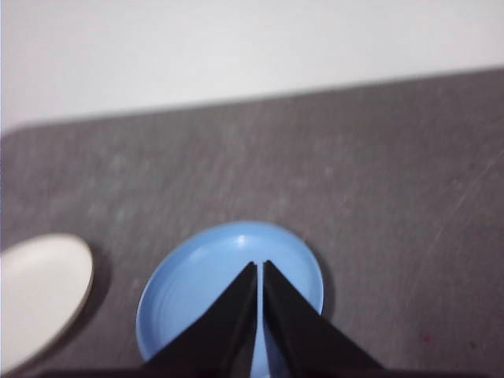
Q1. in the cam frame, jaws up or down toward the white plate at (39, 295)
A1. down

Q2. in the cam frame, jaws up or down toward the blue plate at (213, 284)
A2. down

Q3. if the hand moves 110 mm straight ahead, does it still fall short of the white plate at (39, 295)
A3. Yes.

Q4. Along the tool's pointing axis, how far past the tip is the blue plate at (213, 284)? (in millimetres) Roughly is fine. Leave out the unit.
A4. 238

